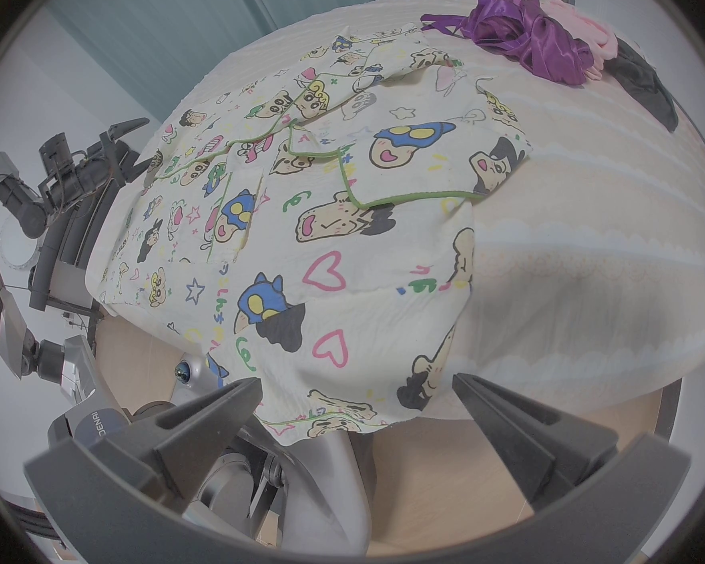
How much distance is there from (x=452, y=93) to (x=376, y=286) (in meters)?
0.17

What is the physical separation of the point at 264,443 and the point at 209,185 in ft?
1.29

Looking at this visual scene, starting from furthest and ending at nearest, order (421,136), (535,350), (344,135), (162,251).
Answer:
(162,251) → (344,135) → (421,136) → (535,350)

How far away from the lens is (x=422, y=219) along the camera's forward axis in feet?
0.34

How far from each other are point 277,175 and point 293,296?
0.10 metres

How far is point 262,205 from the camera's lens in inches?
5.90

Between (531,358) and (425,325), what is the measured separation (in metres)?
0.07

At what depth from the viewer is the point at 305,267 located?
11.7cm

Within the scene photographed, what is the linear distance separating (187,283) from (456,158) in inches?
9.09

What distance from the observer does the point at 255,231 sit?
0.15 m

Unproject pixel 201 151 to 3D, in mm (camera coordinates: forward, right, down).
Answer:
(230, -219, -187)

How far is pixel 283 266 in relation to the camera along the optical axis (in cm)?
12.4

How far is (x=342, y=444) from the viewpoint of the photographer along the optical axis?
28.7cm

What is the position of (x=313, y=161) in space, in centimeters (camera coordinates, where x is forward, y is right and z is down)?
(14.6, -3.0, -9.3)

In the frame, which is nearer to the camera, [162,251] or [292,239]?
[292,239]

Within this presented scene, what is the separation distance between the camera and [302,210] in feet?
0.43

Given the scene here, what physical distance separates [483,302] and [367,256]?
0.07 metres

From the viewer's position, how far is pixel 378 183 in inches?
4.52

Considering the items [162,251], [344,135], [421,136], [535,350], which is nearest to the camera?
[535,350]

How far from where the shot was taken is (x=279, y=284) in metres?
0.12

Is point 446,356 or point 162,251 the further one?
point 162,251

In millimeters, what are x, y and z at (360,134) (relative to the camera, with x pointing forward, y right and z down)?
(146, 6, -117)

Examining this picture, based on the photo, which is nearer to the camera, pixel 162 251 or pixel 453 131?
pixel 453 131
